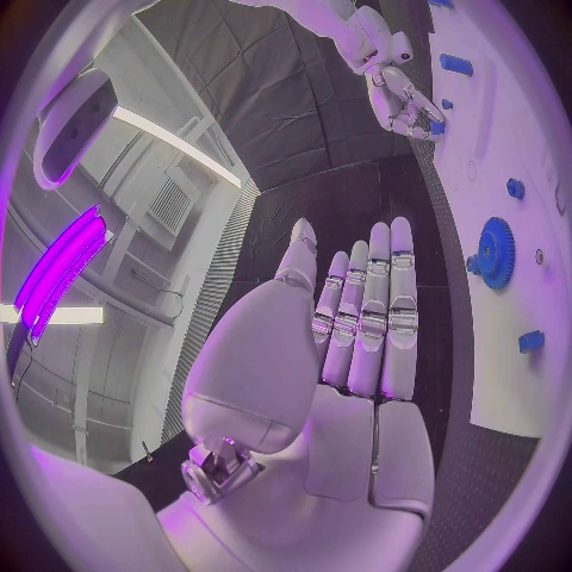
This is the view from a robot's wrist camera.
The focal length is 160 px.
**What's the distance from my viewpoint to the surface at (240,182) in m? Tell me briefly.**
1.84 m from the camera.

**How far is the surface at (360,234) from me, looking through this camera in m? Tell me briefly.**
Depth: 0.80 m.

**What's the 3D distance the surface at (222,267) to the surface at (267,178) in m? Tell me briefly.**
I get 0.77 m.

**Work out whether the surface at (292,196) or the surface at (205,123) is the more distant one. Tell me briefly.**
The surface at (205,123).

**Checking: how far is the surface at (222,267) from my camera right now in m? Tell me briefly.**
It's about 1.40 m away.

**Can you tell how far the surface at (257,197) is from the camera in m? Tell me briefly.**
1.48 m, roughly.

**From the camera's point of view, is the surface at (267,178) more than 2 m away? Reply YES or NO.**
NO.

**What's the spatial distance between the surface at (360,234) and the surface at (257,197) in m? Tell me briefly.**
I'd say 1.08 m.

